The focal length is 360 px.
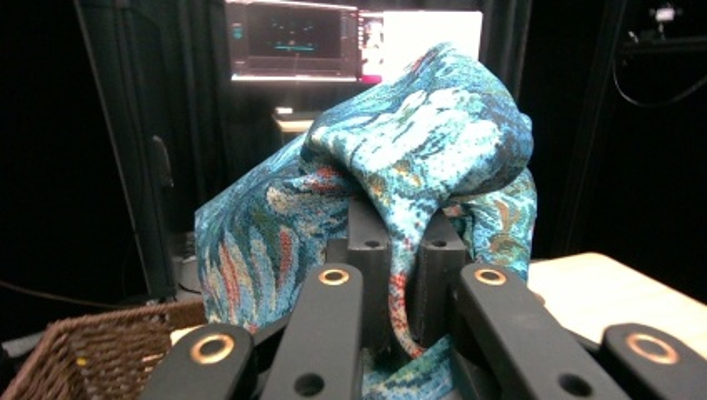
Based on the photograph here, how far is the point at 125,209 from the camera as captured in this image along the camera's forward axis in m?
1.15

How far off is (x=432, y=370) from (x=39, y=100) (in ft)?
4.24

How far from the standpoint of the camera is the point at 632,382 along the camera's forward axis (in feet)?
0.17

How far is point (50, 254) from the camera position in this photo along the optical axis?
109.5cm

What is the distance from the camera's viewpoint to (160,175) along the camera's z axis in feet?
4.19

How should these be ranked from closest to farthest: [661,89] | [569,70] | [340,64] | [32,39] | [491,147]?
[491,147], [32,39], [661,89], [569,70], [340,64]

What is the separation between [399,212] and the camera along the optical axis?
0.09 m

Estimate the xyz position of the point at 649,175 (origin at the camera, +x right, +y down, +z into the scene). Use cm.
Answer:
(102.7, -8.7, 125.0)

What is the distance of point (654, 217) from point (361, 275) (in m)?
1.57

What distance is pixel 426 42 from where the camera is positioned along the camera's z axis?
1756mm

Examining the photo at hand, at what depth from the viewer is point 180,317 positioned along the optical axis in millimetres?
347

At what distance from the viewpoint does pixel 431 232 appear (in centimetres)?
8.9

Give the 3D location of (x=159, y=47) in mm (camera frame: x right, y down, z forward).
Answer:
(-819, -644, 1509)

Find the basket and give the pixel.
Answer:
(90,350)

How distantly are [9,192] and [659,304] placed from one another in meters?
1.52

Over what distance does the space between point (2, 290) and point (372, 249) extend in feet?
4.75

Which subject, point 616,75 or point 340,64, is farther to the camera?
point 340,64

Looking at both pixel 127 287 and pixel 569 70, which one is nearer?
pixel 127 287
